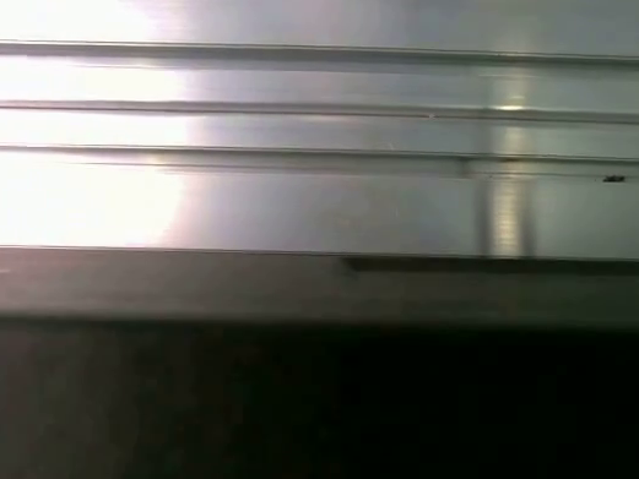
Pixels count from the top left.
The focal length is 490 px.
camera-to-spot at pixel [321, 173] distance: 20.0 cm
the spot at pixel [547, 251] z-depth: 19.6 cm
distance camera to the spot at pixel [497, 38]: 18.9 cm
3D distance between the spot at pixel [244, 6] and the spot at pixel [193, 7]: 2.0 cm
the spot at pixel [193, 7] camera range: 19.2 cm
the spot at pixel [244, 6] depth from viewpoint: 19.1 cm
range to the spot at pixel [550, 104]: 19.3 cm
